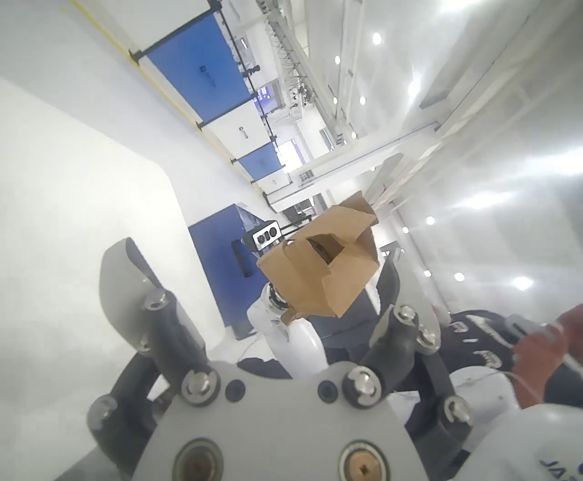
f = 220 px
(1) Point 79,41 is how far from the camera, in m? Round it. Answer in JSON.
Solution: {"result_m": 1.6}
(2) The carton at 319,268 is how far from the camera, in m? Round it. Answer in JSON.
Solution: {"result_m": 0.2}
(3) Point 472,221 is how far from the camera, in m? Round it. Answer in JSON.
Solution: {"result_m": 5.4}
